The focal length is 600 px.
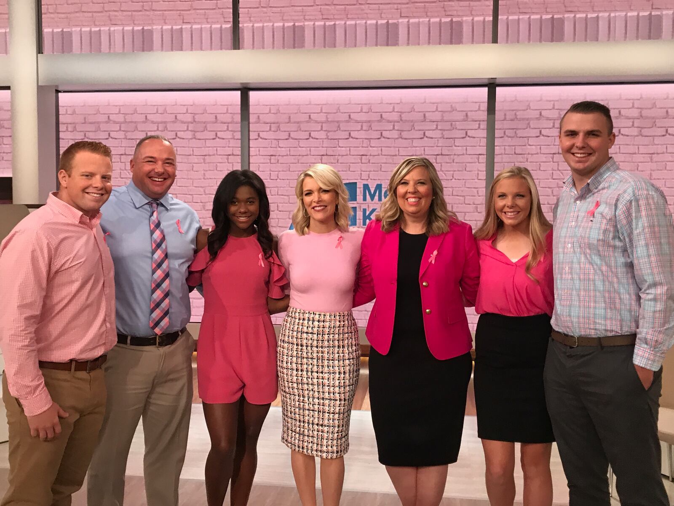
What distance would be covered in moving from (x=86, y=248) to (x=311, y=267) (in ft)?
3.00

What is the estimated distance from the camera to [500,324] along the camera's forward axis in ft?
7.91

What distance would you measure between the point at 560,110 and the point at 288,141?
2680 mm

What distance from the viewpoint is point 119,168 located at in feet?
20.8

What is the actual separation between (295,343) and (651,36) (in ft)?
15.7

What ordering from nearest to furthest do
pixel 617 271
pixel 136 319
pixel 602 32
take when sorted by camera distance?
1. pixel 617 271
2. pixel 136 319
3. pixel 602 32

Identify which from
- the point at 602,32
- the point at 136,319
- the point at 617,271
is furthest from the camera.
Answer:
the point at 602,32

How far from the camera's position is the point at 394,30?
5.66 m

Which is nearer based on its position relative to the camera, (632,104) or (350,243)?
(350,243)

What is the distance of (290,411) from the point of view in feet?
8.71

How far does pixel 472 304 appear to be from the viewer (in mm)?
2672

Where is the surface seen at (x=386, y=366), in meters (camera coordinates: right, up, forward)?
(0.21, -0.48, 2.56)

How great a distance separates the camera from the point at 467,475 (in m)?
3.45

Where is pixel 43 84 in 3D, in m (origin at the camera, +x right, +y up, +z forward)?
(-2.91, 1.67, 5.95)

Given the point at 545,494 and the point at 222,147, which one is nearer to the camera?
the point at 545,494

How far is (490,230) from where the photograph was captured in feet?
8.32

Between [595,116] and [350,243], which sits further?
[350,243]

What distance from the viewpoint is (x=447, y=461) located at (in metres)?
2.59

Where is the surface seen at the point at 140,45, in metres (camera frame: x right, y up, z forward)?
(-2.00, 2.11, 6.10)

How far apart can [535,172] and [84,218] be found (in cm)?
471

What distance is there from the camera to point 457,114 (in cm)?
588

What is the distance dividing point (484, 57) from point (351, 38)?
1.29 m

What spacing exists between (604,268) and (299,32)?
14.9ft
